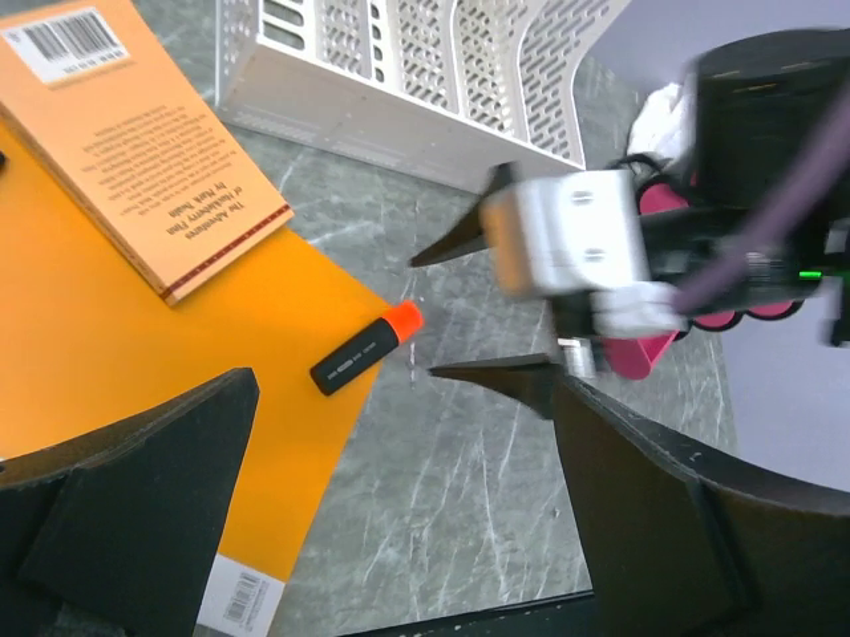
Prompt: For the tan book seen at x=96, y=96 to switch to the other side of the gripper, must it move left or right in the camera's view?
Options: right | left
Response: right

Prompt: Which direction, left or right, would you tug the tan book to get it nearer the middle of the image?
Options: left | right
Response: right

